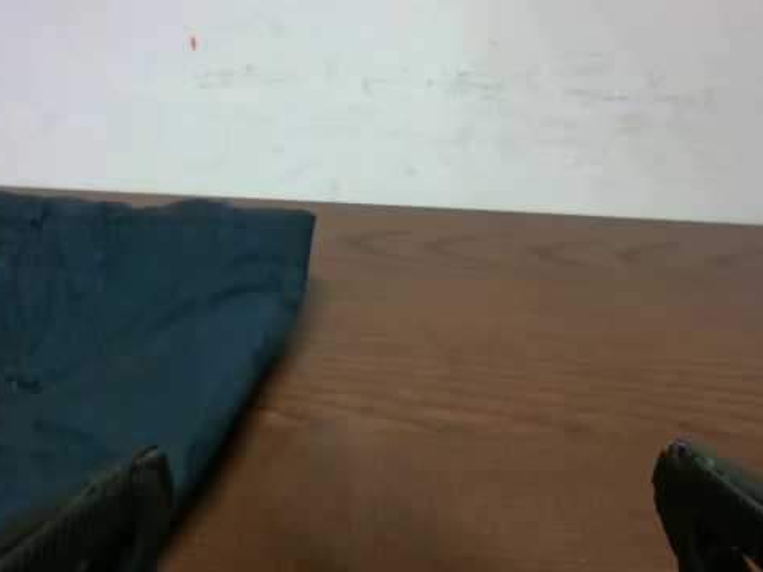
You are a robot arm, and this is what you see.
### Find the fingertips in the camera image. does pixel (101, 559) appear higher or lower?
lower

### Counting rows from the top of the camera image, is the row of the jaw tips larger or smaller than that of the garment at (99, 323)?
larger

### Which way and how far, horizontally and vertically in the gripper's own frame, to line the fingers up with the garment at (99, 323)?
7.9 inches left, then 3.6 inches down

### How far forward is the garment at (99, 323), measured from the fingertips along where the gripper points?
8.4 inches

